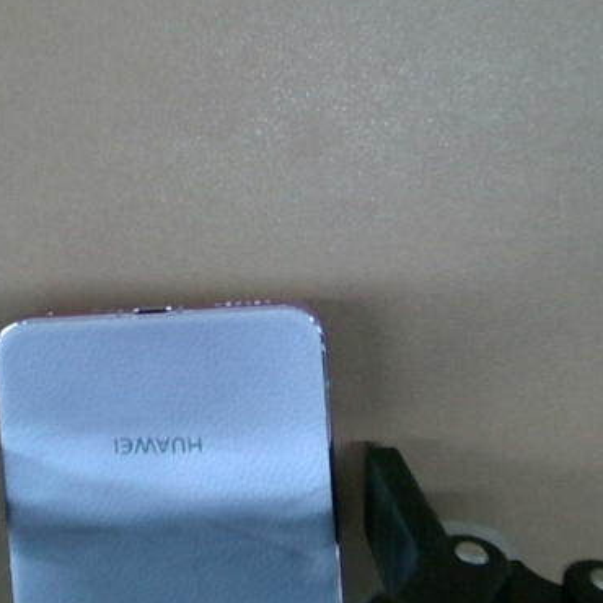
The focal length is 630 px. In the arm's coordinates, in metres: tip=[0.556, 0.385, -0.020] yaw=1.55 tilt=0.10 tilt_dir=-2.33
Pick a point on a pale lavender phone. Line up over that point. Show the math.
Pale lavender phone: at (167, 429)
Going straight down, the gripper lands at: (180, 461)
Offset right in the picture: about 0.002 m
Offset up in the picture: about 0.019 m
Picture right, in the arm's axes = (cos(yaw), sin(yaw)) = (cos(1.55), sin(1.55)) = (0.021, 1.000)
Picture up, in the arm's axes = (-sin(yaw), cos(yaw)) = (-1.000, 0.021)
Move = offset right * picture right + offset up * picture up = 0.002 * (0.021, 1.000) + 0.019 * (-1.000, 0.021) = (-0.019, 0.002) m
New position = tip + move = (0.556, 0.385) + (-0.019, 0.002) = (0.537, 0.387) m
Distance to move = sqrt((-0.019)^2 + 0.002^2) = 0.019 m
Lined up to begin with (within 0.02 m)? 0.019 < 0.02, so yes
